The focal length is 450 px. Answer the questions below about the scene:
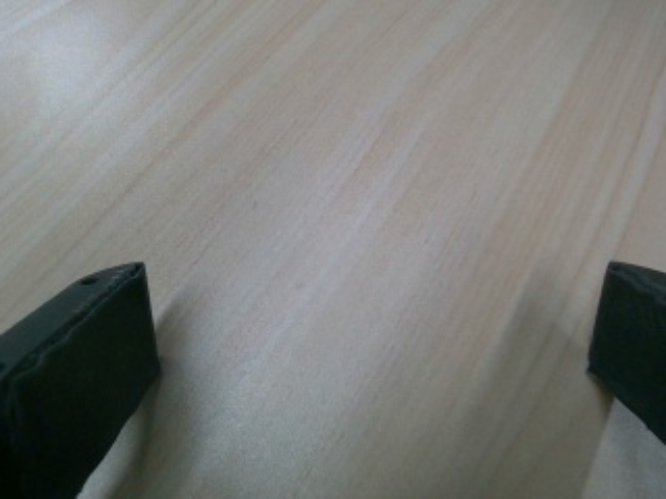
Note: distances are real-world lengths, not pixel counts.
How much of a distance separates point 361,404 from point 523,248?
56mm

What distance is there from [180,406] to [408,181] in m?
0.080

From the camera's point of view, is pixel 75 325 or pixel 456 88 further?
pixel 456 88

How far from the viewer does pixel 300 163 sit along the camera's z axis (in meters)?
0.128

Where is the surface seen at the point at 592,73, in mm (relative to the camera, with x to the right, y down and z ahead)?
(80, -54, 139)

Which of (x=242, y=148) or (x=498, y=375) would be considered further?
(x=242, y=148)

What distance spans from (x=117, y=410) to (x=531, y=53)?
0.150 meters

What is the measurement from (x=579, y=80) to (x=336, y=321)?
0.349 feet

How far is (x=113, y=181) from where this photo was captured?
0.124 m

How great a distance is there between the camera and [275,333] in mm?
106

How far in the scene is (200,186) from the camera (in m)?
0.124

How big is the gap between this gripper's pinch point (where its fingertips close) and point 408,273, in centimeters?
1.1

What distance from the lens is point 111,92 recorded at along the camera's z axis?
0.139 metres

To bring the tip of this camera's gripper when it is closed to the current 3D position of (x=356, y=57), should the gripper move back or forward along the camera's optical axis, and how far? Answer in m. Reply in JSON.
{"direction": "forward", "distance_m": 0.033}

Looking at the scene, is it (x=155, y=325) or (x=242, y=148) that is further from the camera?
(x=242, y=148)

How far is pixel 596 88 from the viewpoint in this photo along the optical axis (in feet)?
0.448

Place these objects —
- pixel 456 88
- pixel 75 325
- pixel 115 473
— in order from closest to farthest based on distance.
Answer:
pixel 75 325 → pixel 115 473 → pixel 456 88

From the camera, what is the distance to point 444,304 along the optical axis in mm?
109

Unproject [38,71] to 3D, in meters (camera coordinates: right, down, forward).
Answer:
(-0.095, -0.057, 0.143)

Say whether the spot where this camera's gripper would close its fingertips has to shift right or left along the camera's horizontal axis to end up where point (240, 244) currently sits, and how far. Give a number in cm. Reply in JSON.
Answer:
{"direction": "left", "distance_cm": 3.2}

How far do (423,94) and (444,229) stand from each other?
4.7cm

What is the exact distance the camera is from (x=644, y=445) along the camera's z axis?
9.4 centimetres

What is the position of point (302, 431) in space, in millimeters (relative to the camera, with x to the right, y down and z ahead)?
(-6, 39, 96)

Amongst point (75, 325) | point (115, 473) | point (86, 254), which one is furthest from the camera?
point (86, 254)

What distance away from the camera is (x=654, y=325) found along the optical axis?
0.227ft

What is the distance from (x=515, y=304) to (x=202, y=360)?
0.246 feet

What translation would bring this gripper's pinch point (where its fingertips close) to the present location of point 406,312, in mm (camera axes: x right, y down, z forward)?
(10, 8, -5)
